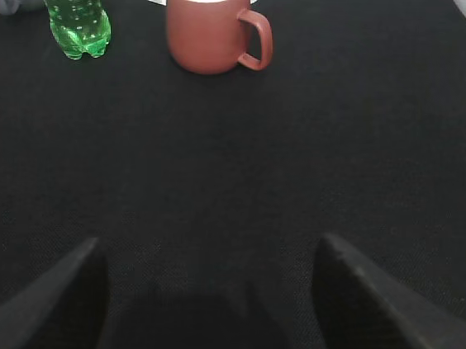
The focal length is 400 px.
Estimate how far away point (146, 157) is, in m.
0.275
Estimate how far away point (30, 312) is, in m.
0.078
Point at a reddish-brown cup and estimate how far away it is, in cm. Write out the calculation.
Pixel: (207, 30)
Opposite edges: (168, 37), (272, 37)
Apparent size = 272 - 168 = 104 px
True size ≈ 8.0 cm
Depth = focal length · true size / apparent size = 400 · 8.0 / 104 = 30.8 cm
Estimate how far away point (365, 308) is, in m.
0.089
